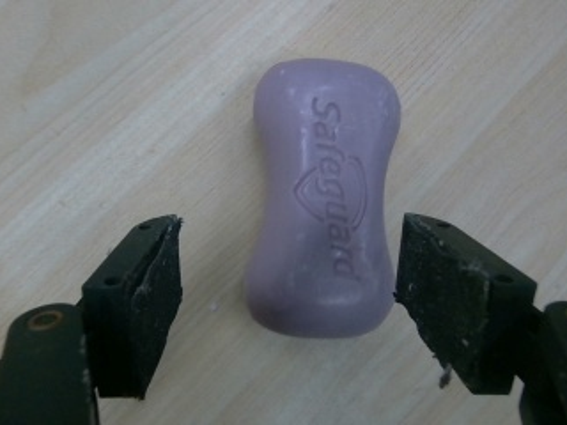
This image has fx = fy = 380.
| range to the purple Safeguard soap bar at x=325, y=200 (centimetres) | 12.1 |
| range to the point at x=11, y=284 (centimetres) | 12.8 |
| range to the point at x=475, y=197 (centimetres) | 16.3 |
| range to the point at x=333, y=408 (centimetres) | 14.5 |
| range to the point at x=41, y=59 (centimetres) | 13.5 |
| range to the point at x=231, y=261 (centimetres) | 14.3 |
